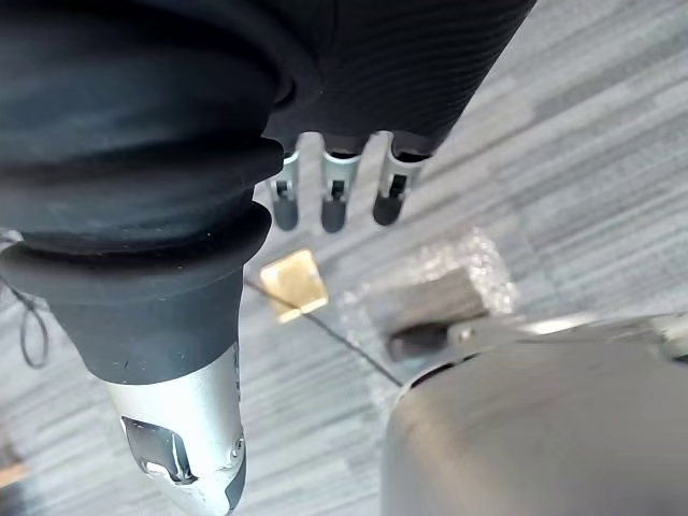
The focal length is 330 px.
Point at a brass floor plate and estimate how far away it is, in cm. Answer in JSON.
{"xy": [290, 278], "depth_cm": 69.2}
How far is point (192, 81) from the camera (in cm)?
3.5
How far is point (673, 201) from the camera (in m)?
0.560
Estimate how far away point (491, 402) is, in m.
0.171
